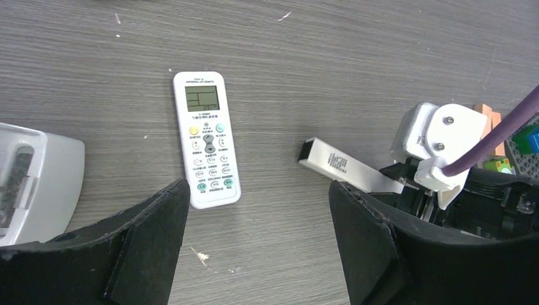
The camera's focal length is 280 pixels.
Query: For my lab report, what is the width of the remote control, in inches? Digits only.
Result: 1.9
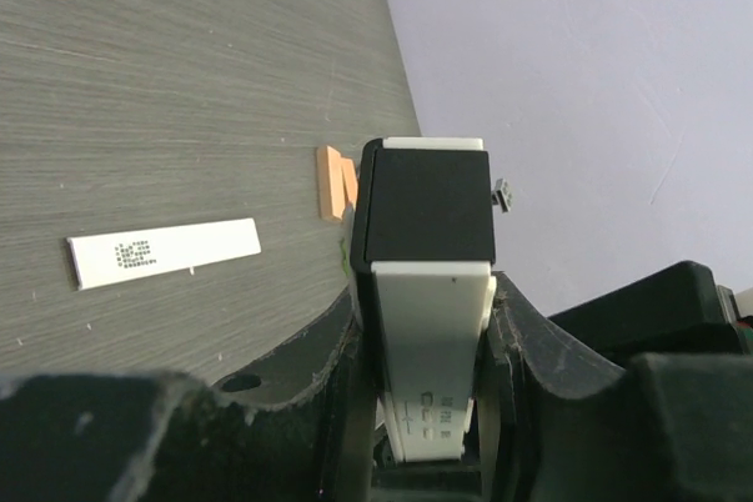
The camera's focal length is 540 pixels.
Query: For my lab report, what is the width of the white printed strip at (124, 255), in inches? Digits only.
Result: 1.1
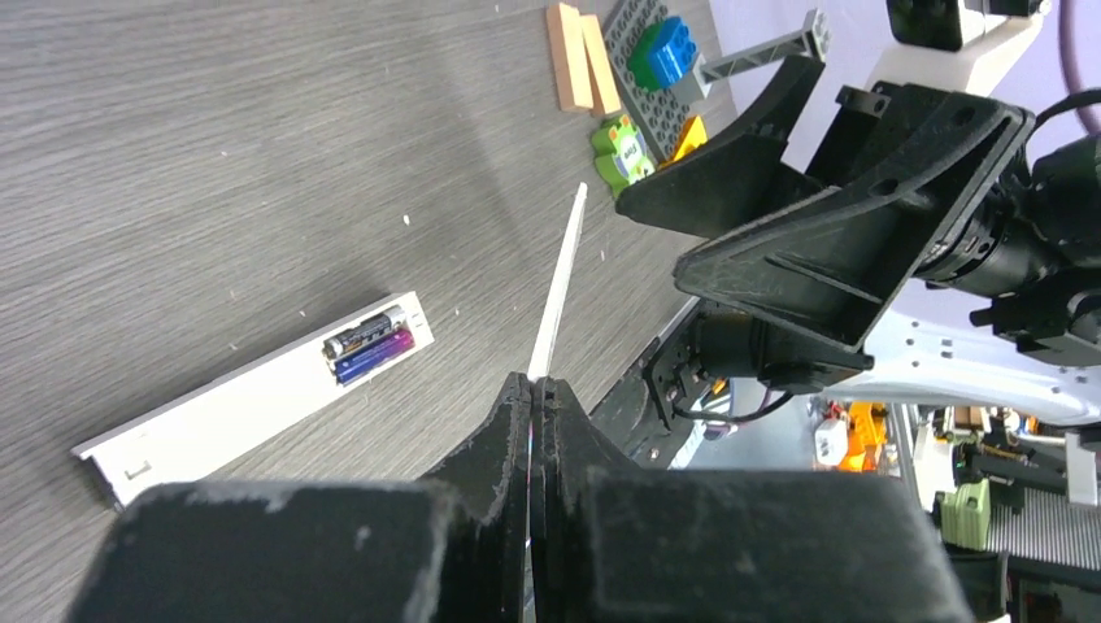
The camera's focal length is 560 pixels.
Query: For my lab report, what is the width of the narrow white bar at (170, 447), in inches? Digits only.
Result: 1.2
